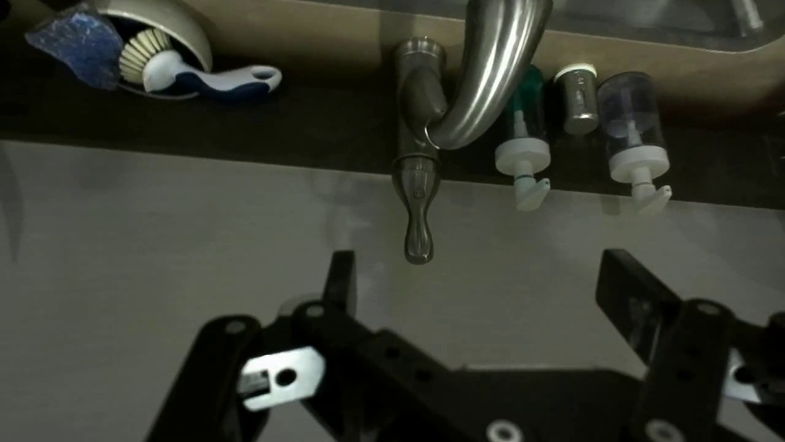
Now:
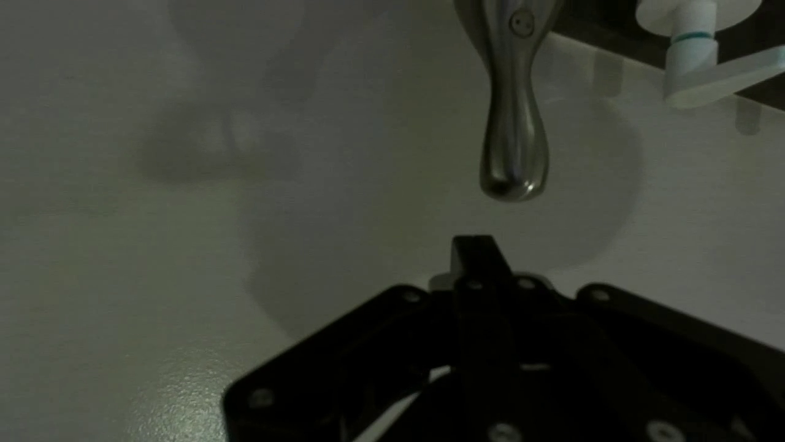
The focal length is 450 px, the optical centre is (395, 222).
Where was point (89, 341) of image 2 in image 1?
hidden
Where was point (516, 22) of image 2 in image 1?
[416, 193]
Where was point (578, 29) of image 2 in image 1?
[482, 178]
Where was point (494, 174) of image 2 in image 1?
[410, 254]
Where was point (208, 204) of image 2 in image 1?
[293, 305]
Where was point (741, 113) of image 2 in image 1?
[605, 203]
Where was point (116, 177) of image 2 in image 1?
[247, 297]
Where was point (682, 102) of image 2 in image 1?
[525, 208]
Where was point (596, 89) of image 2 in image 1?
[504, 207]
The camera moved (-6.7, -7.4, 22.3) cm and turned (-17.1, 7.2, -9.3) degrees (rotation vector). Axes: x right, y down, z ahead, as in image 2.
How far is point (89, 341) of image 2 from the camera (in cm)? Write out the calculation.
Same point in image 1: hidden, so can't triangulate
Depth ~ 28.5 cm
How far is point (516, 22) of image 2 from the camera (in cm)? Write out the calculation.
Same point in image 1: (416, 193)
Lens distortion: small
Without the rotation = (416, 193) rotated by (17.1, -7.2, 9.3) degrees = (375, 51)
Parallax in x = 375 - 516 = -141 px
Pixels from centre = 375 - 395 = -20 px
Depth = (focal length * move right - pixels from centre * move ahead) / parallax = (450 * (-6.7) - (-20) * 22.3) / (-141) = (-3015 - (-446)) / (-141) = -2569 / (-141) = 18.2 cm
